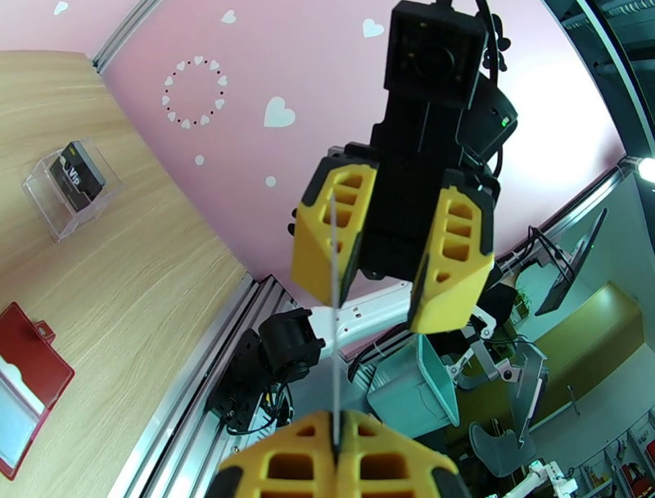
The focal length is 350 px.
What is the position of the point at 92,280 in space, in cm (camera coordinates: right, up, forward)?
(-30.2, -3.1, 35.4)

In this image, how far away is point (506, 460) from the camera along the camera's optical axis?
1.259 metres

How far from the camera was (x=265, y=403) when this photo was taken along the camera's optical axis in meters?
0.488

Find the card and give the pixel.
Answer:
(336,328)

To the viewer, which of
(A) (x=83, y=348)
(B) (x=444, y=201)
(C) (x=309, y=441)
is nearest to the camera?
(C) (x=309, y=441)

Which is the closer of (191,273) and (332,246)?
(332,246)

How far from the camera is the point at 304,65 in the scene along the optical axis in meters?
0.621

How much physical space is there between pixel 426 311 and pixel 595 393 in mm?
2881

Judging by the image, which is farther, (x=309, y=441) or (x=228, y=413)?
(x=228, y=413)

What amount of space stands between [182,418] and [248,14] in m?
0.751

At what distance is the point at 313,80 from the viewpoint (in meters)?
0.631

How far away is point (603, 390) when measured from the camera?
1.825 metres

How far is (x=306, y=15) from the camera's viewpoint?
1.893ft

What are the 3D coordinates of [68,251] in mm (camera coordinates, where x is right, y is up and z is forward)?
(-334, 6, 338)

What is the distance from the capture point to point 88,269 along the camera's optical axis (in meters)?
0.356

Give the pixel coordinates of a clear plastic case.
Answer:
(69, 192)

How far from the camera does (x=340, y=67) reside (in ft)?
2.023

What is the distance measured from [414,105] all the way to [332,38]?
22.29 inches

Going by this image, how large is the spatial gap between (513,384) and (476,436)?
0.906m
